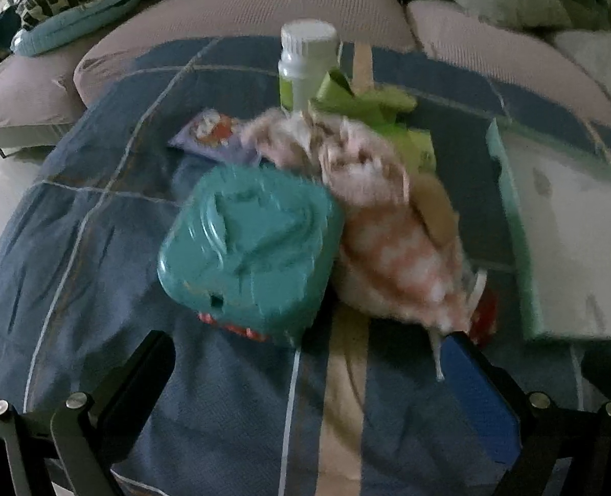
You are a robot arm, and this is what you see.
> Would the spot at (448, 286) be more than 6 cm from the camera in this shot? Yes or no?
yes
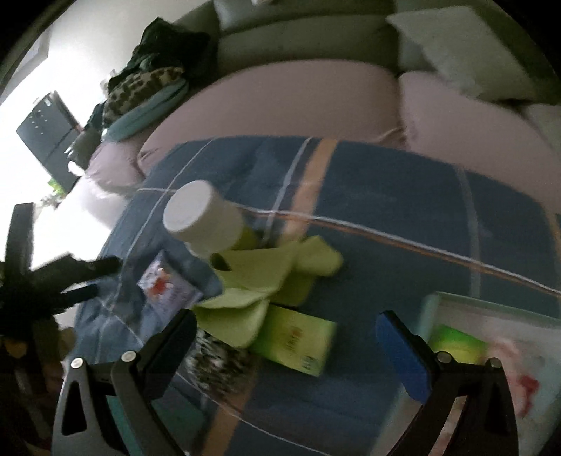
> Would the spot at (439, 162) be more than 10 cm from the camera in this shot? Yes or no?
yes
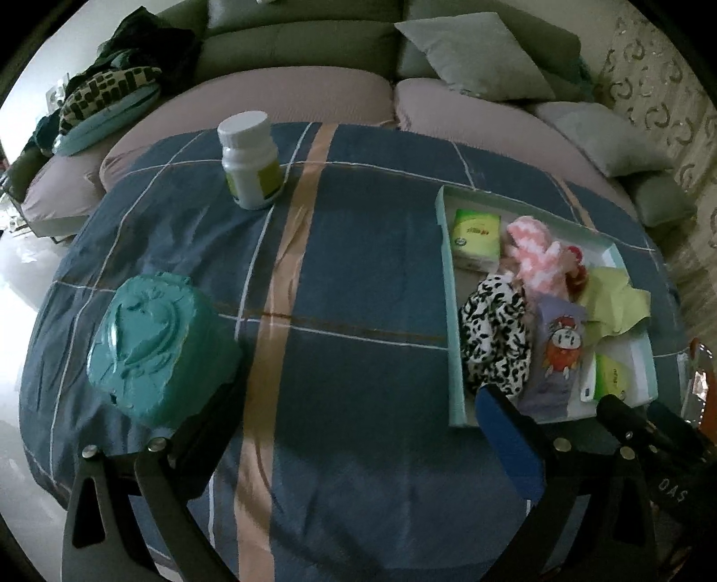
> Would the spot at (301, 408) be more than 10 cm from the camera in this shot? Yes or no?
yes
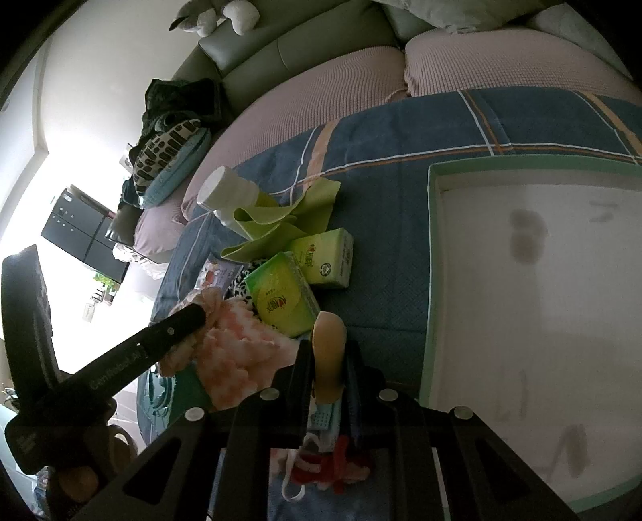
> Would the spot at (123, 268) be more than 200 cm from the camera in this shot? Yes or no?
yes
